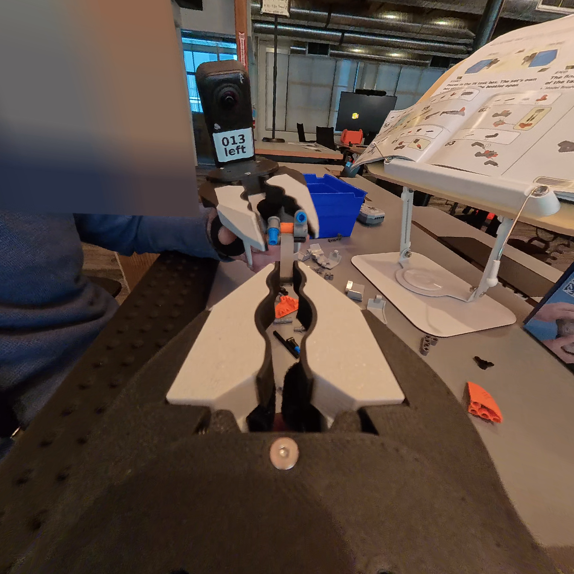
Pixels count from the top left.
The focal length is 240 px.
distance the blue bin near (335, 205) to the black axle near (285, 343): 0.339m
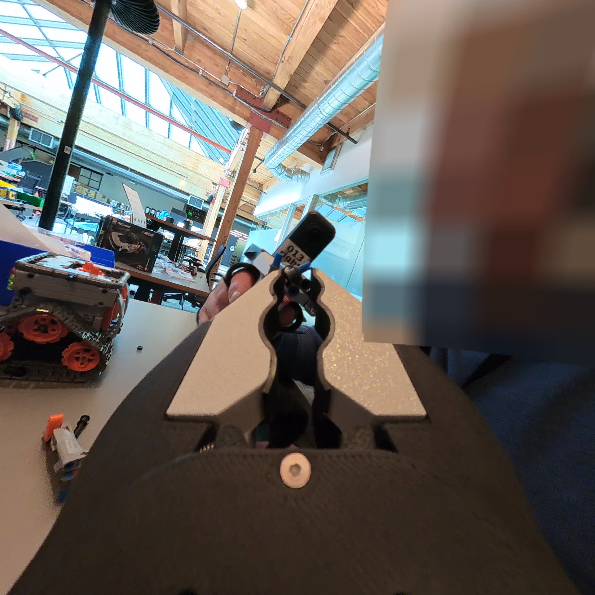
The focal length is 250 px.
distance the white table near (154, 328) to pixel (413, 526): 0.557m
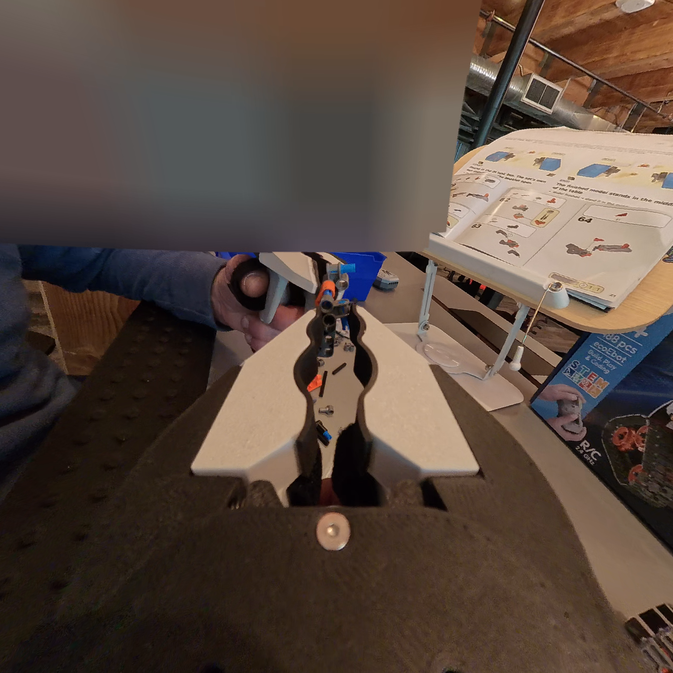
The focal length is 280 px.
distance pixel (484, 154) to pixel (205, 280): 0.469m
